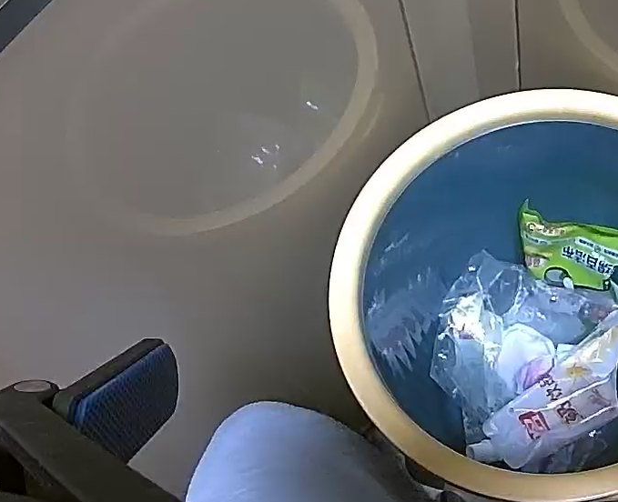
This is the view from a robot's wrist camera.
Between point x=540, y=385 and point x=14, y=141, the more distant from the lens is point x=540, y=385.
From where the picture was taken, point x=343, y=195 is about 459 mm away.
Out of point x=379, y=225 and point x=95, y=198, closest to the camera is point x=95, y=198.
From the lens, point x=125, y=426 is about 120 mm away.
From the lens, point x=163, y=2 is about 280 mm away.
